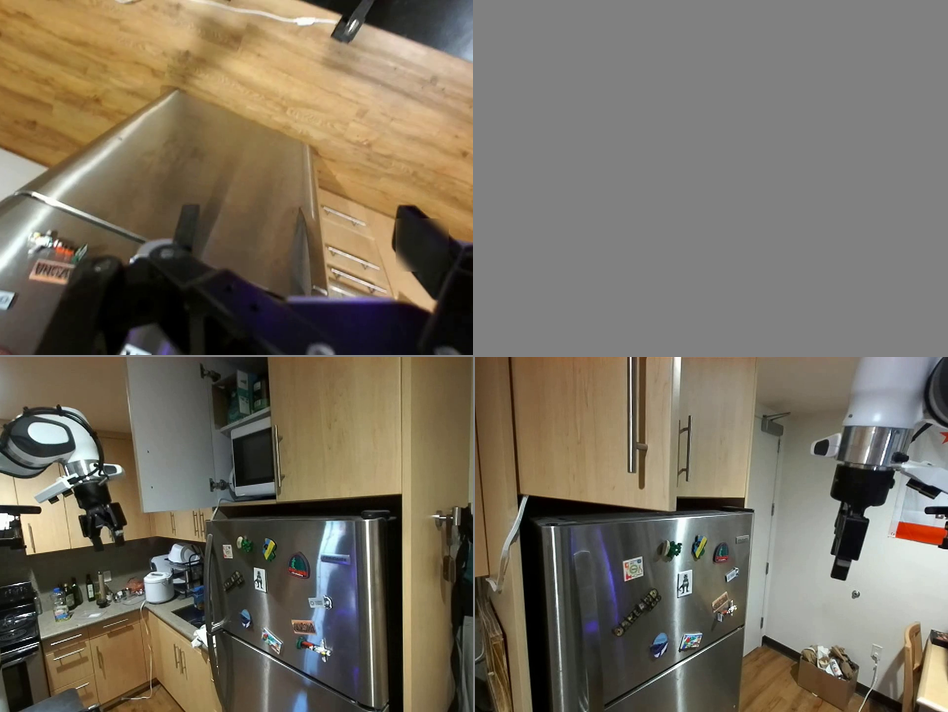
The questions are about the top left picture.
Checking: how far is the wooden floor at (402, 113) from my camera right now? Give it in feet. No need to be exact. Format: JSON

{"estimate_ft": 5}

Work out whether the point at (106, 41) or the point at (232, 263) is the more distant one. Format: JSON

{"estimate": "point at (106, 41)"}

What's the range from the camera to the point at (207, 97)? Give it in feet. No need to be exact. Format: JSON

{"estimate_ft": 5}

I'm wondering how far the point at (421, 306) is from the point at (2, 179). Give it in feet. No need to be exact. Format: JSON

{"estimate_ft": 6}

